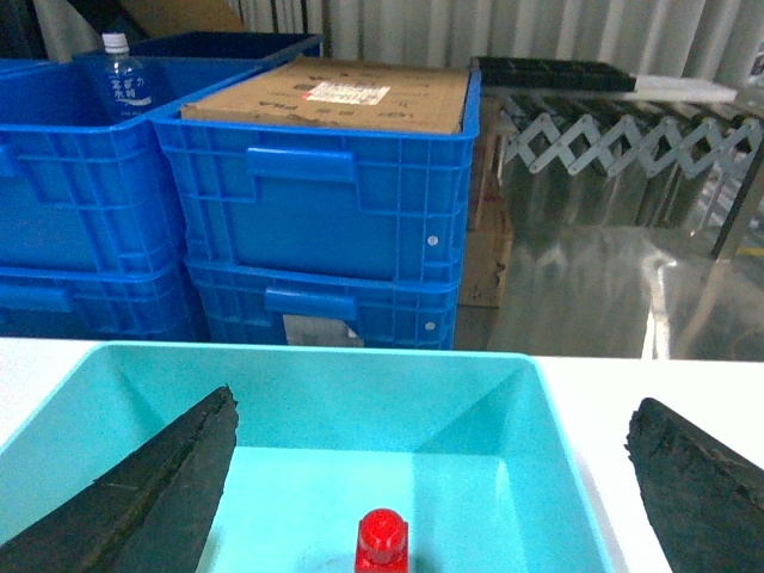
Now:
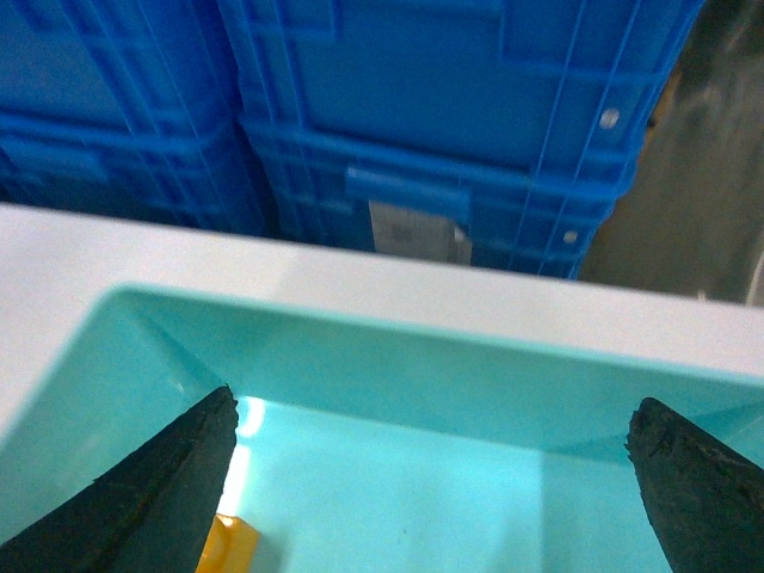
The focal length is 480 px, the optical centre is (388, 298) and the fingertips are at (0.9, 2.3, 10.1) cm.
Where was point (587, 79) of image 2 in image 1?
[413, 218]
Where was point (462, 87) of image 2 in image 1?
[340, 227]
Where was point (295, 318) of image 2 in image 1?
[240, 360]
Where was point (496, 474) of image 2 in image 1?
[379, 473]
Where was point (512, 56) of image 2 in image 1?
[367, 207]
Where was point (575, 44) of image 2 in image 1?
[401, 198]
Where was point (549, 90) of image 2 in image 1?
[392, 225]
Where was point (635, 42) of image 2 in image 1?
[434, 195]
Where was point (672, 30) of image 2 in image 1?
[452, 188]
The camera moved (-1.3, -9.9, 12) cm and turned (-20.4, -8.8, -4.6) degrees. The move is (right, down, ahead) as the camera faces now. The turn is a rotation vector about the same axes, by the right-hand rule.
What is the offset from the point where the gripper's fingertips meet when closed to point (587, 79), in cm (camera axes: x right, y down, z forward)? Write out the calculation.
In image 1: (413, 218)
Lens distortion: small
With the camera's turn undone = (413, 218) rotated by (20.4, 8.8, 4.6) degrees = (513, 24)
Shift in x = 513 - 587 = -74 px
Pixels from centre = 513 - 388 = 125 px
Depth = (focal length · move right - pixels from centre · move ahead) / shift = (480 · (-1.3) - 125 · 12) / (-74) = (-624 - 1500) / (-74) = -2124 / (-74) = 28.7 cm
Right of the camera ≈ 12.0 cm
Down from the camera ≈ -13.2 cm
Offset = (right, down, depth) - fingertips = (12.0, -13.2, 28.7) - (0.9, 2.3, 10.1) = (11.1, -15.5, 18.6) cm
Would closing now pinch that exact spot? no
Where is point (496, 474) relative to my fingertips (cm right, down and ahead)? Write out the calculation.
In image 1: (379, 473)
Lens distortion: small
With the camera's turn undone = (379, 473) rotated by (20.4, 8.8, 4.6) degrees = (445, 297)
Shift in y = 297 - 474 = -177 px
Pixels from centre = 297 - 298 = -1 px
Depth = (focal length · move down - pixels from centre · move ahead) / shift = (480 · (-9.9) - (-1) · 12) / (-177) = (-4752 - (-12)) / (-177) = -4740 / (-177) = 26.8 cm
Right of the camera = (x - centre x) · depth / focal length = (496 - 388) · 26.8 / 480 = 6.0 cm
Down from the camera = (y - centre y) · depth / focal length = (474 - 298) · 26.8 / 480 = 9.8 cm
Offset = (right, down, depth) - fingertips = (6.0, 9.8, 26.8) - (0.9, 2.3, 10.1) = (5.1, 7.5, 16.7) cm
Would closing now pinch that exact spot? no
